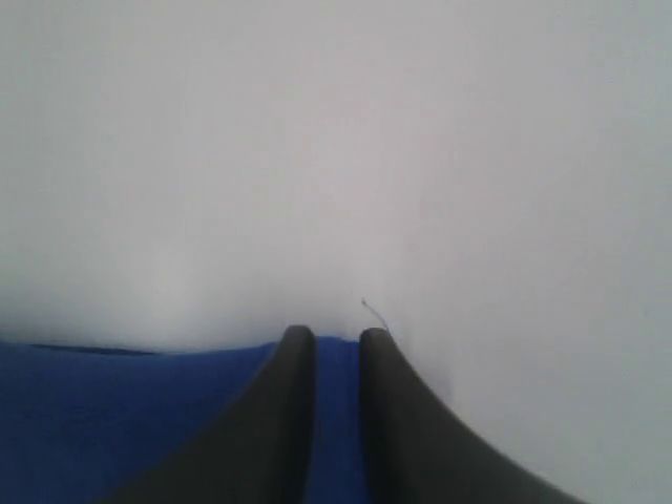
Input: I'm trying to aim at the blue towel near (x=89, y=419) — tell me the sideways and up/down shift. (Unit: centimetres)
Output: Left: 7.5 cm and down: 3.9 cm
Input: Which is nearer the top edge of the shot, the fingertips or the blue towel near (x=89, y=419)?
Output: The fingertips
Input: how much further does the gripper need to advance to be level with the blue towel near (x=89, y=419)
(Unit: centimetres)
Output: ~3.0 cm
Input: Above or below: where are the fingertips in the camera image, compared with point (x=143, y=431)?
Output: Above
